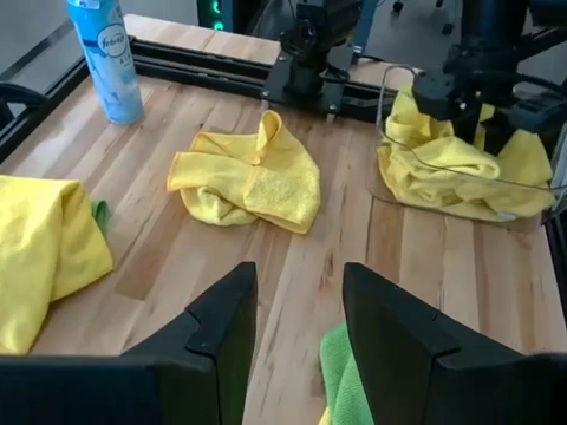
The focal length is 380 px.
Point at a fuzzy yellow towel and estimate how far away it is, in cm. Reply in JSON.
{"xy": [470, 194], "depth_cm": 47.3}
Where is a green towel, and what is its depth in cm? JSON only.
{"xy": [346, 399], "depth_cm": 32.4}
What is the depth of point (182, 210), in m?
0.487
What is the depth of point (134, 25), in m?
0.741
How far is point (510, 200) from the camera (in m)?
0.477
